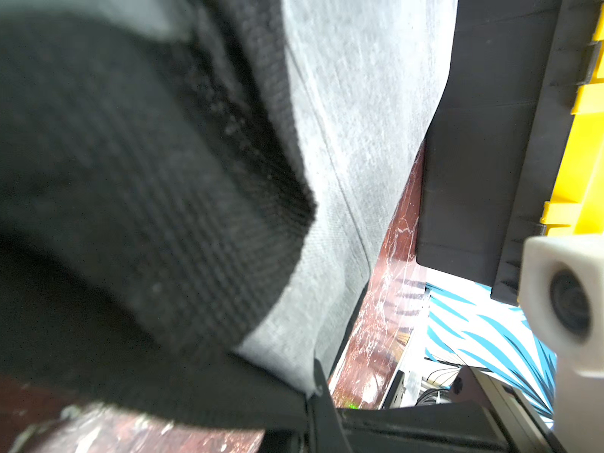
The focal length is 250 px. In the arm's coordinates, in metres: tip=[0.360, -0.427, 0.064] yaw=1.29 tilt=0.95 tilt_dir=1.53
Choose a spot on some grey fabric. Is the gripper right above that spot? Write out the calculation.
Grey fabric: pixel (394, 73)
Going straight down, the gripper lands at: (233, 327)
Offset right in the picture ≈ 0.061 m
Offset up in the picture ≈ 0.105 m
Picture right, in the arm's axes = (cos(yaw), sin(yaw)) = (cos(1.29), sin(1.29)) = (0.277, 0.961)
Picture up, in the arm's axes = (-sin(yaw), cos(yaw)) = (-0.961, 0.277)
Move = offset right * picture right + offset up * picture up = 0.061 * (0.277, 0.961) + 0.105 * (-0.961, 0.277) = (-0.084, 0.088) m
Goal = tip + move = (0.360, -0.427) + (-0.084, 0.088) = (0.276, -0.339) m
Distance to move = sqrt((-0.084)^2 + 0.088^2) = 0.122 m
Lined up (within 0.02 m)? 0.122 >= 0.02, so no
